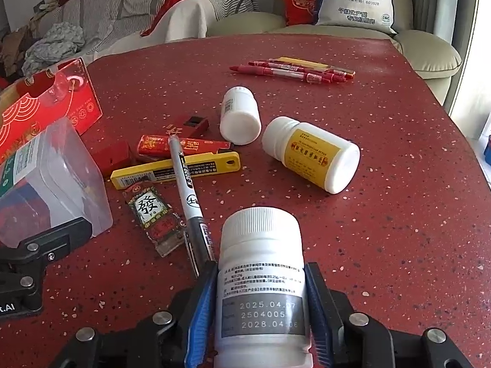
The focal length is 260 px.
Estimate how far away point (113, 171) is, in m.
0.18
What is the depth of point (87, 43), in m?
1.40
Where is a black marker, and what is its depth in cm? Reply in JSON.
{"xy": [191, 204], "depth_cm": 15.2}
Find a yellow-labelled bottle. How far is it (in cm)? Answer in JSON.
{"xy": [312, 155], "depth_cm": 15.6}
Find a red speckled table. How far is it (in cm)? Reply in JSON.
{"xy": [408, 251], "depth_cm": 13.8}
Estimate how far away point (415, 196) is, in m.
0.17
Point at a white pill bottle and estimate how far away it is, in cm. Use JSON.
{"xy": [261, 285], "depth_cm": 8.4}
